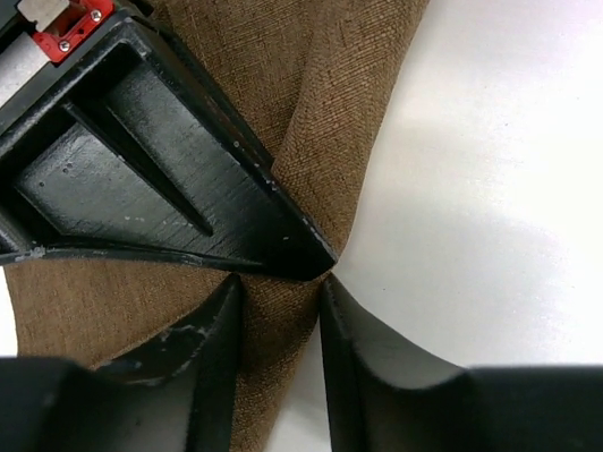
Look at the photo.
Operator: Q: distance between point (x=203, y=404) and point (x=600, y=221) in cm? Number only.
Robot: 11.2
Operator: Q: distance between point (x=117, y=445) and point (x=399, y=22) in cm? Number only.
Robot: 13.6
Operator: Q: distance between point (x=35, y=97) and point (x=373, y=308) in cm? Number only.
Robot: 11.1
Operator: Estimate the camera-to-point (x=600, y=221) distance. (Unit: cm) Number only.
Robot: 12.2
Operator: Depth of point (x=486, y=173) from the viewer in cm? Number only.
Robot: 13.1
